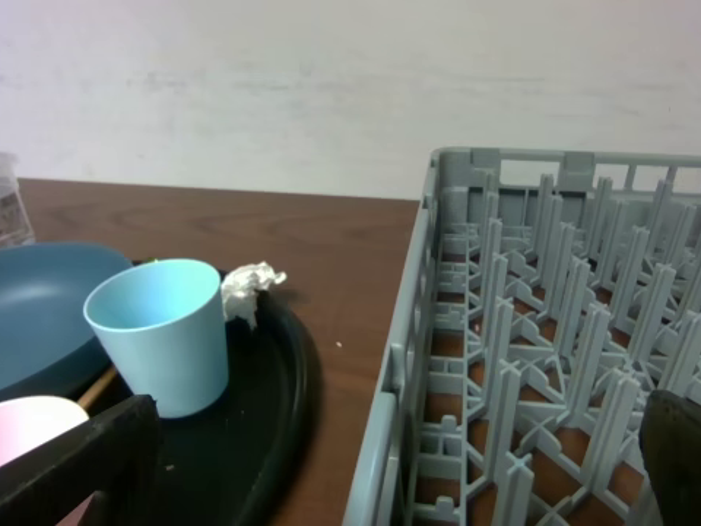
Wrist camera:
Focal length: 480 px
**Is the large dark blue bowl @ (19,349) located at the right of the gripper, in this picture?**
nope

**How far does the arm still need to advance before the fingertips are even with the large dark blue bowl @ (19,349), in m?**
0.228

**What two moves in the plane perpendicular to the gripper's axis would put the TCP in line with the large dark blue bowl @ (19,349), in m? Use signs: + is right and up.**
-0.297, -0.143

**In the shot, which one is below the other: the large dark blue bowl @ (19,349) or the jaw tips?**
the jaw tips

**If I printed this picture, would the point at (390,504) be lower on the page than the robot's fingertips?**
yep

